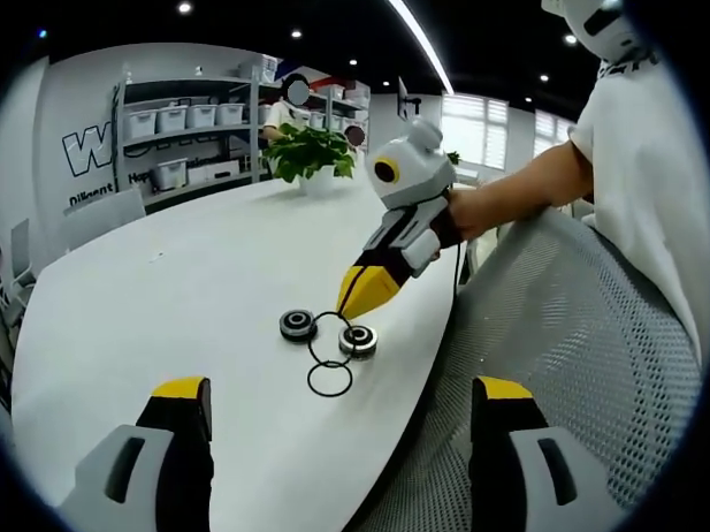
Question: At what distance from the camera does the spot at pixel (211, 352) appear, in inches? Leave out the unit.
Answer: 9.0

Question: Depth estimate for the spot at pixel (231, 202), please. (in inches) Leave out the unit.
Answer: 34.9

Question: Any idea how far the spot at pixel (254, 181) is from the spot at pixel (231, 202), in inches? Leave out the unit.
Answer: 71.1

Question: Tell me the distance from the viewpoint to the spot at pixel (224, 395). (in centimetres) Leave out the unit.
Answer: 18.5

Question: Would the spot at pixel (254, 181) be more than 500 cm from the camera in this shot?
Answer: nope

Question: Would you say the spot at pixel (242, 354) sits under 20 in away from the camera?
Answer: yep

